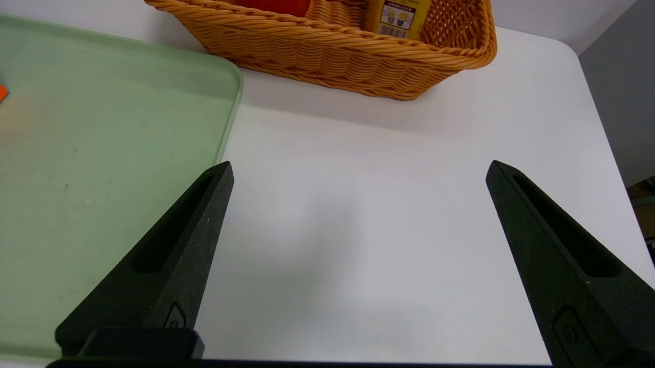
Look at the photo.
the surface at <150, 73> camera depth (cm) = 31.2
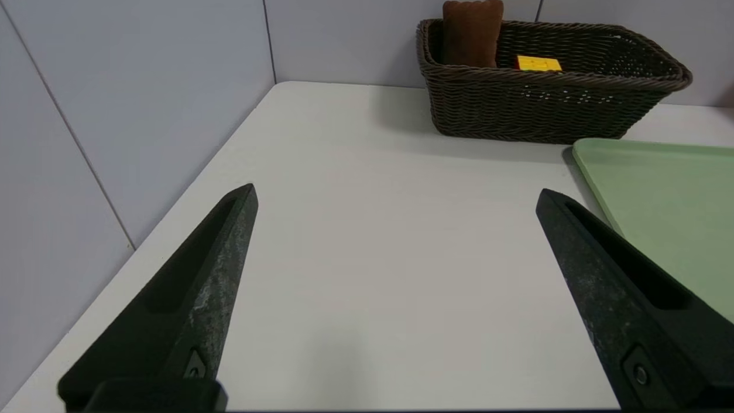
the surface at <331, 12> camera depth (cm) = 56.9
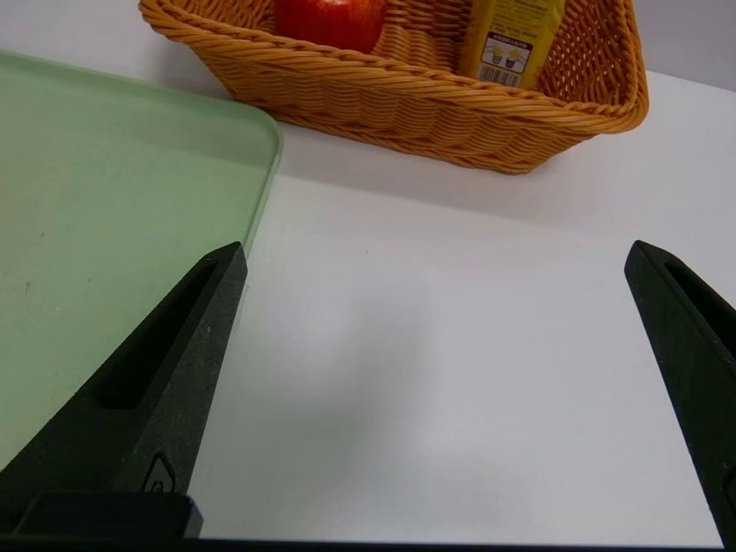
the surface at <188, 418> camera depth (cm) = 8.6
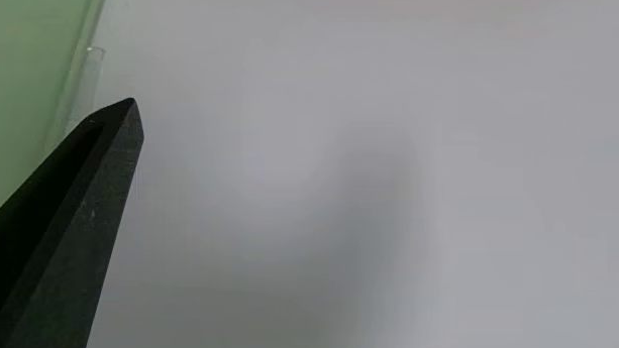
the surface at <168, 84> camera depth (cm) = 24.6
